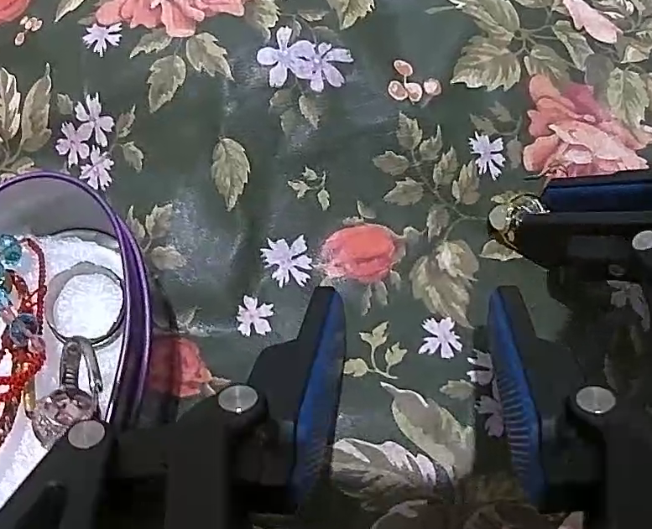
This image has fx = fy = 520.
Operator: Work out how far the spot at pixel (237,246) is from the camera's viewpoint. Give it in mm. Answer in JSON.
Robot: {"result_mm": 147}
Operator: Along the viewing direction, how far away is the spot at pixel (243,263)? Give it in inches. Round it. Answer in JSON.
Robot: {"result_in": 6}
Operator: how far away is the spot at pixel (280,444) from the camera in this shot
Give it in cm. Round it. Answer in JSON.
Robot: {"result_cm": 8}
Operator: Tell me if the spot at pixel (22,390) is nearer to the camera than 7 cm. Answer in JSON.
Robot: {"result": false}
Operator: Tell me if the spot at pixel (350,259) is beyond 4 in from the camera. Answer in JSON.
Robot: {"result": true}
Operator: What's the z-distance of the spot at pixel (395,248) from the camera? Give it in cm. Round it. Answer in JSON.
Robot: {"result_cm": 15}
